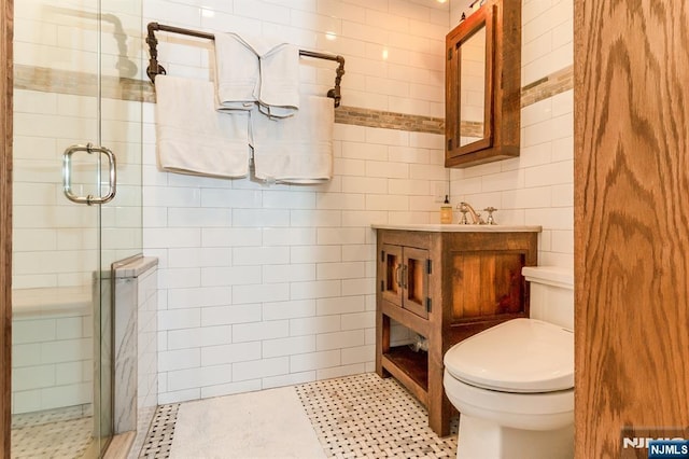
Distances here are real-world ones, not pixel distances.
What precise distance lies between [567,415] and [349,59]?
197 centimetres

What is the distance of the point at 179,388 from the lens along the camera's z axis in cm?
175

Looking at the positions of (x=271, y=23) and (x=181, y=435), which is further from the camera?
(x=271, y=23)

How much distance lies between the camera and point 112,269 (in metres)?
1.35

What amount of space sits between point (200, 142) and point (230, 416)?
1335 mm

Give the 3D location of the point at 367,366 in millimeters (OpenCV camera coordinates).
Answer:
(143, 846, 2088)

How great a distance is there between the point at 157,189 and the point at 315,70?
1.09 m

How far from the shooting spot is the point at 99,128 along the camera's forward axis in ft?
4.50

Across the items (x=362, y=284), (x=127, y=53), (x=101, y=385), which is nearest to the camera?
(x=101, y=385)

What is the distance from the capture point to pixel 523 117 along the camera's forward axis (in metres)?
1.74

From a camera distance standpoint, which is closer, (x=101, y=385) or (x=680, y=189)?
(x=680, y=189)

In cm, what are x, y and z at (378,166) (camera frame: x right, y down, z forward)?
(21, -39, 210)

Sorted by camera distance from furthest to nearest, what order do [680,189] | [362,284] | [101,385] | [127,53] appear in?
[362,284] → [127,53] → [101,385] → [680,189]

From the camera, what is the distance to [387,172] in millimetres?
2123

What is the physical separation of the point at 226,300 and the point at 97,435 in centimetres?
75

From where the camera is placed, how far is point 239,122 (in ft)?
5.74

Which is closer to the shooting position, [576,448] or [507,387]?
[576,448]

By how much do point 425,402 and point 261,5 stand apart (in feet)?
7.25

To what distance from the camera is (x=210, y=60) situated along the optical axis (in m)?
1.78

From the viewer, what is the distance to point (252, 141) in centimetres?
178

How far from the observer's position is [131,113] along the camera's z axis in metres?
1.66

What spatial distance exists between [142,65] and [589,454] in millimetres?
2144

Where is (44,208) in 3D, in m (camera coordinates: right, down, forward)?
(-0.96, -0.07, 1.08)
